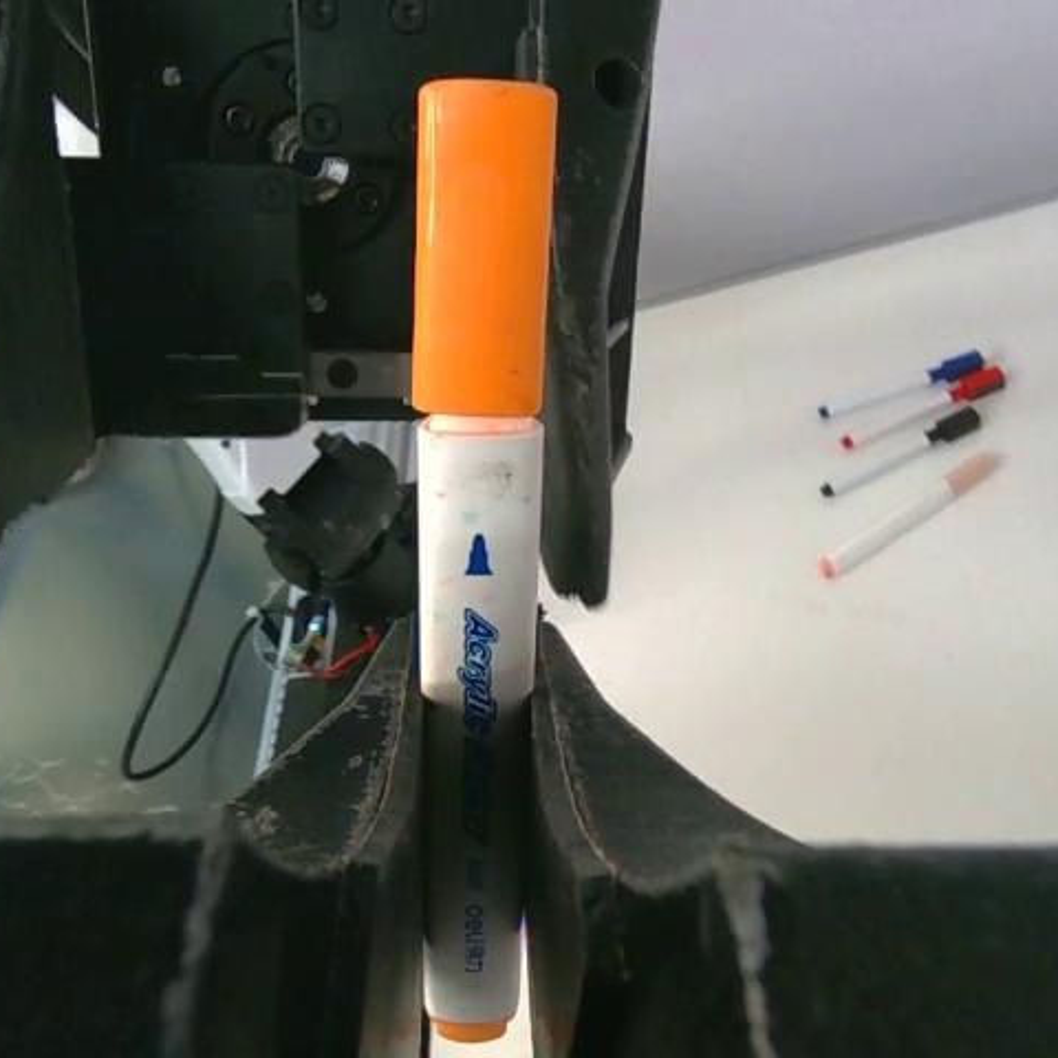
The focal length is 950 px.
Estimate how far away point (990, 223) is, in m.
0.684
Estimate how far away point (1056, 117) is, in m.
0.694
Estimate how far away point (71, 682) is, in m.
0.733
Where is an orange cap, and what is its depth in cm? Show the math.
Position in the image: (486, 120)
Edge pixels: (479, 415), (489, 81)
Apparent size = √((489 − 479)² + (415 − 81)²) = 334 px
Actual size ≈ 3.0 cm
Depth = focal length × actual size ÷ apparent size = 950 × 3.0 ÷ 334 = 8.5 cm
